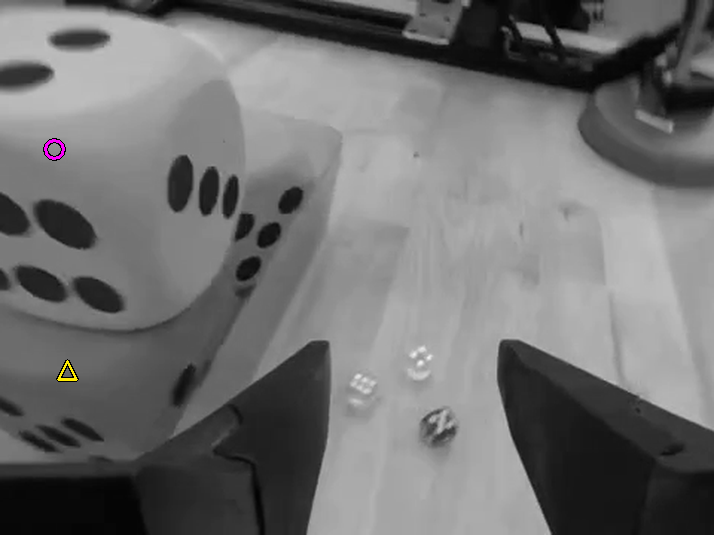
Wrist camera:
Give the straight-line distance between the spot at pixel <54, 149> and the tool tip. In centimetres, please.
9.6 cm
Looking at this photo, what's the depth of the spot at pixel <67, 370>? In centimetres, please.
15.5 cm
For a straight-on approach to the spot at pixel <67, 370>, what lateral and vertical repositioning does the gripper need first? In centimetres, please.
10.8 cm to the left, 2.7 cm down
